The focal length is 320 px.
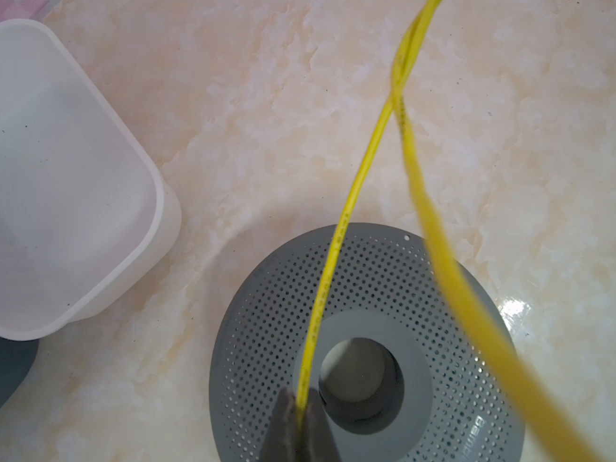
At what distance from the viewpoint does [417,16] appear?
323 millimetres

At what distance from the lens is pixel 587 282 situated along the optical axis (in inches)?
10.91

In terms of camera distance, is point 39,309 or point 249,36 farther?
point 249,36

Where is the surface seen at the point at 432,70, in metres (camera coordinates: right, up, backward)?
(0.122, 0.148, -0.315)

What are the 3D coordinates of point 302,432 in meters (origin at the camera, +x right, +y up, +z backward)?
(-0.002, -0.045, -0.076)

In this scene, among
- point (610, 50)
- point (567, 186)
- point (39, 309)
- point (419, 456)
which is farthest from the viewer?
point (610, 50)

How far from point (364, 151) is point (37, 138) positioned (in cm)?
33.2

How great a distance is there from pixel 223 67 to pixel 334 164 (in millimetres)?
153

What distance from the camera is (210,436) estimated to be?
10.49 inches

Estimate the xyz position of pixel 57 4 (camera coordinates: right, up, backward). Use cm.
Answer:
(-28.5, 24.0, -34.6)

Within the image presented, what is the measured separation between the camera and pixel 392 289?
8.51 inches

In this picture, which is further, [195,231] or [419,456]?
[195,231]

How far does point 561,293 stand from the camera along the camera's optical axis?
27.6 cm

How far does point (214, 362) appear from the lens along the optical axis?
21.1cm

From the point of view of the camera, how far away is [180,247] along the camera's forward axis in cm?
29.4

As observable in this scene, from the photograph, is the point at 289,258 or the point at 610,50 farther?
the point at 610,50

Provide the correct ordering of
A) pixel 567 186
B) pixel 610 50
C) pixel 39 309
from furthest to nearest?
pixel 610 50 > pixel 567 186 > pixel 39 309

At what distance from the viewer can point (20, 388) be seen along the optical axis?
0.278 meters

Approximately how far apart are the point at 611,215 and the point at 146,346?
423 mm

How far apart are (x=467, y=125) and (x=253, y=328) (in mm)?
259

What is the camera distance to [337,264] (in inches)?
8.61

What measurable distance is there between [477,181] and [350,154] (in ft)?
0.384

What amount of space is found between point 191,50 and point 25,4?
219 mm
